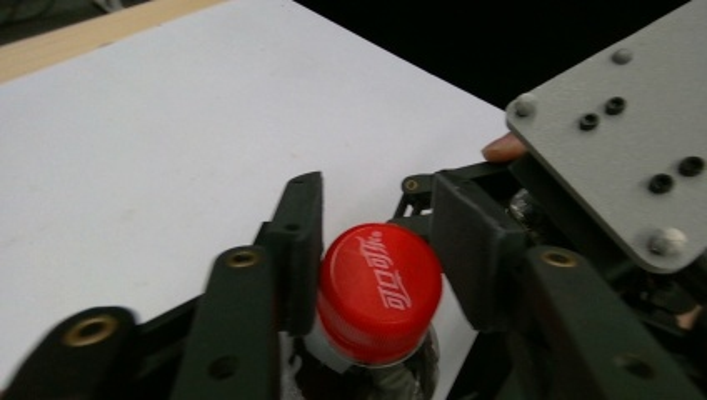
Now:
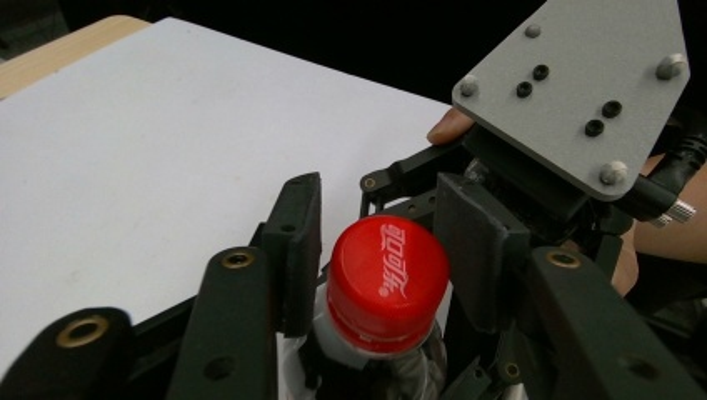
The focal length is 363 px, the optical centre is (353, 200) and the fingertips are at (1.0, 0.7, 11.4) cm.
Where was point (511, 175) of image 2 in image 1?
[554, 215]
